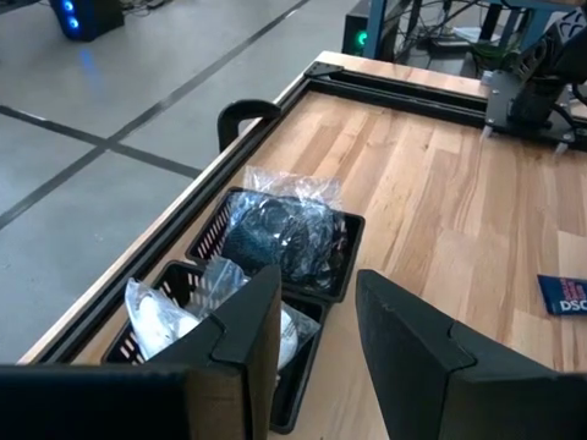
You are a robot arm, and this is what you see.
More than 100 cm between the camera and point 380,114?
nope
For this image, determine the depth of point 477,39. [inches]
118 in
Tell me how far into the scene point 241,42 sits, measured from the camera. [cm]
335 cm
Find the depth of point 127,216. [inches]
70 in
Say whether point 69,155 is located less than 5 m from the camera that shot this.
yep
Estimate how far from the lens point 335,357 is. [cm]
37 cm
